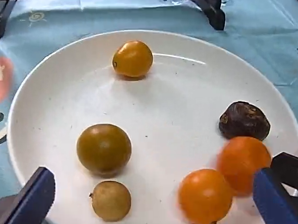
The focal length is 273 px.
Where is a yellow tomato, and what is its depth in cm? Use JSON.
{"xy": [133, 59], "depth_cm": 27.3}
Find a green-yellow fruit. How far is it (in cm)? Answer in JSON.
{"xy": [104, 148], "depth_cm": 18.3}
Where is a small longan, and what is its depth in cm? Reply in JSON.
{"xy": [111, 200], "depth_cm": 16.3}
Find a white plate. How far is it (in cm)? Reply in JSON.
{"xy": [47, 97], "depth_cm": 23.8}
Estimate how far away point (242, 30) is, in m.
0.418
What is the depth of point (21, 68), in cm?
27.6
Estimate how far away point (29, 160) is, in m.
0.180
